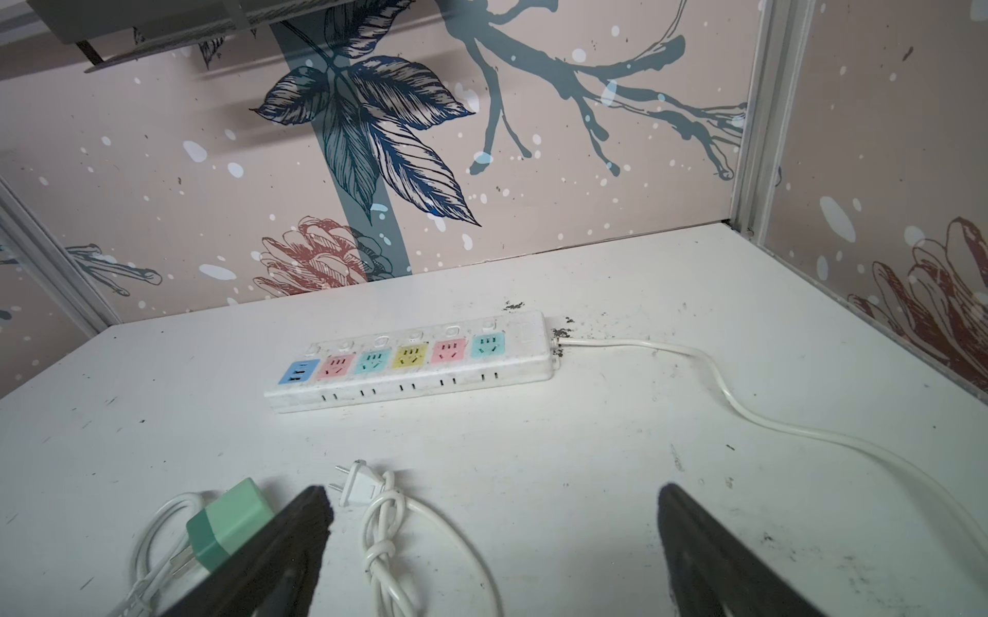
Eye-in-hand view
<question>With x set to the long power strip's center column, would img[:, x:] contain the green adapter's center?</question>
<answer>no</answer>
<question>Does moving the long power strip leftward, as the camera sees it, eat into the gap between it and the green adapter?</question>
<answer>yes</answer>
<question>If a banner gradually covered the image from the top down, which of the long power strip or the green adapter would be hidden first?</question>
<answer>the long power strip</answer>
<question>After turning the picture upside down, would the green adapter end up nearer the bottom edge than the long power strip?</question>
<answer>no</answer>
